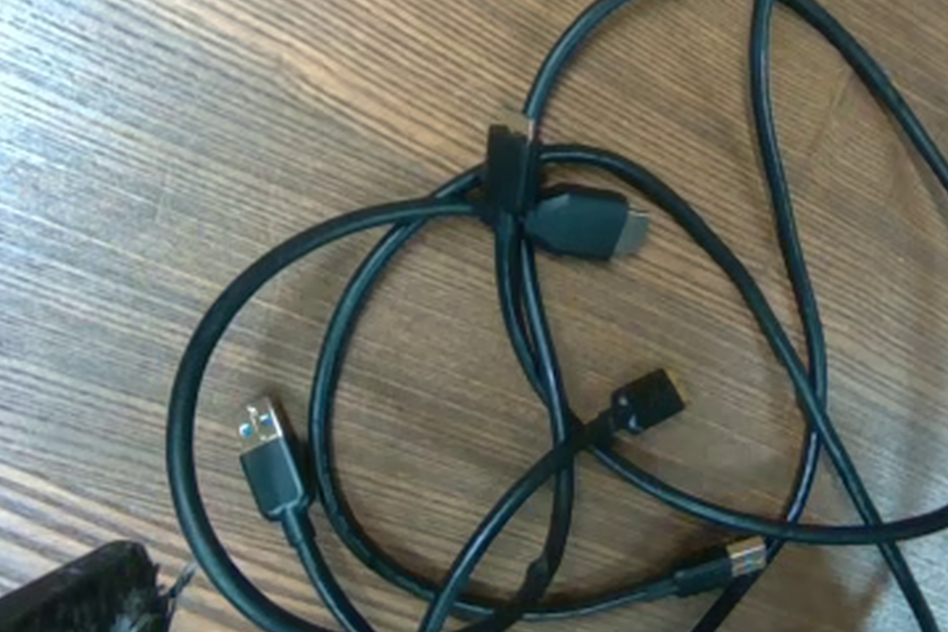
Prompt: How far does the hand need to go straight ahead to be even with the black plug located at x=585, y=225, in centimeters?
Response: It's 16.3 cm.

